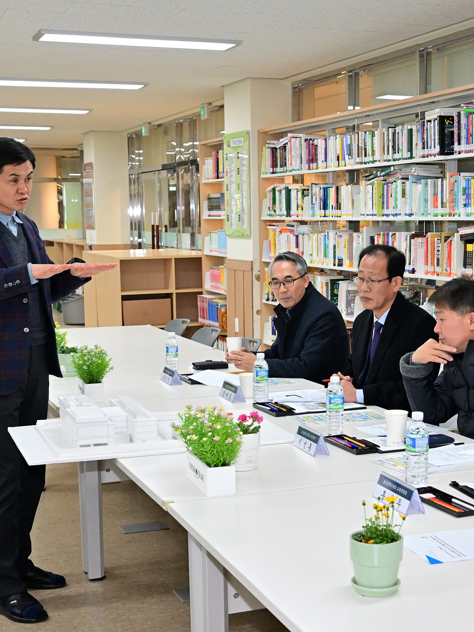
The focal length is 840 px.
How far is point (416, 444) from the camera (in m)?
2.42
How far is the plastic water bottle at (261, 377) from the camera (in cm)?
369.7
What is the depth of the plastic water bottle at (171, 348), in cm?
450.4
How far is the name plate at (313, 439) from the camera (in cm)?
281.4
